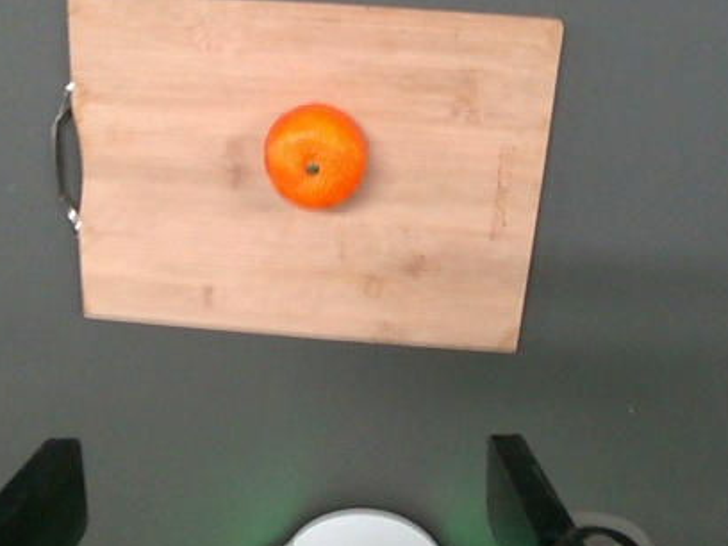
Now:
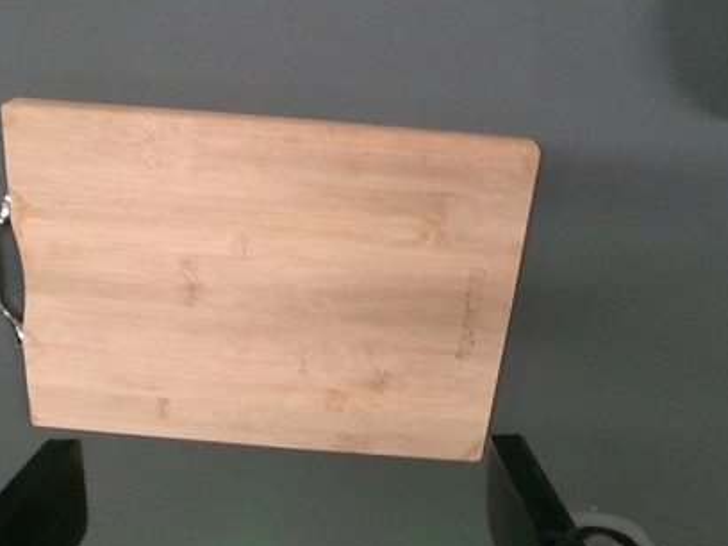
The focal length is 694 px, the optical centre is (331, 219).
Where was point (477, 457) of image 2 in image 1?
[512, 347]
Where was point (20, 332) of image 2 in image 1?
[76, 220]
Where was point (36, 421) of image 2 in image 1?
[88, 314]
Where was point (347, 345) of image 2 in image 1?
[384, 227]
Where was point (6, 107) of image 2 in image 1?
out of view
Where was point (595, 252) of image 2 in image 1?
[621, 132]
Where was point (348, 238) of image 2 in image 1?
[384, 116]
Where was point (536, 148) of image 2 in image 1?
[560, 23]
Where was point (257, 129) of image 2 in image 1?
[299, 11]
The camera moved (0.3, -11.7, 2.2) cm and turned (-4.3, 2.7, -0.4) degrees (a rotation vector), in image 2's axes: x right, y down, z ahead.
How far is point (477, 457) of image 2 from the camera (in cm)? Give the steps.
Same point in image 1: (512, 347)
Lens distortion: small
Corrected for the turn = (512, 347) rotated by (4.3, -2.7, 0.4) degrees = (475, 294)
Disparity in y = 294 - 457 = -163 px
Pixels from centre = 294 - 219 = 75 px
Depth = (focal length * move down - pixels from centre * move ahead) / disparity = (694 * (-11.7) - 75 * 2.2) / (-163) = (-8119.8 - 165) / (-163) = -8284.8 / (-163) = 50.8 cm
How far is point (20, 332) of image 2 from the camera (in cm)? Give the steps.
Same point in image 1: (76, 220)
Lens distortion: small
Corrected for the turn = (76, 220) rotated by (4.3, -2.7, 0.4) degrees = (38, 165)
Disparity in y = 165 - 332 = -167 px
Pixels from centre = 165 - 219 = -54 px
Depth = (focal length * move down - pixels from centre * move ahead) / disparity = (694 * (-11.7) - (-54) * 2.2) / (-167) = (-8119.8 - (-118.8)) / (-167) = -8001 / (-167) = 47.9 cm
